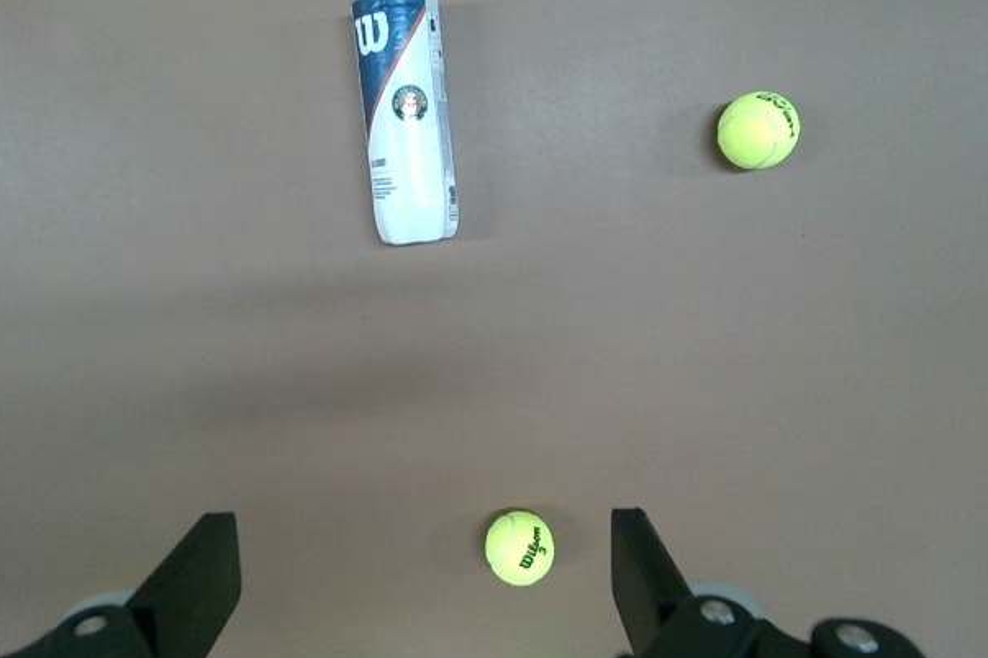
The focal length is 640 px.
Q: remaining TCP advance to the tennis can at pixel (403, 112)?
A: roughly 37.7 centimeters
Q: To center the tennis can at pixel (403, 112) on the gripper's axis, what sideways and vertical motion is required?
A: 3.8 centimeters left, then 16.2 centimeters up
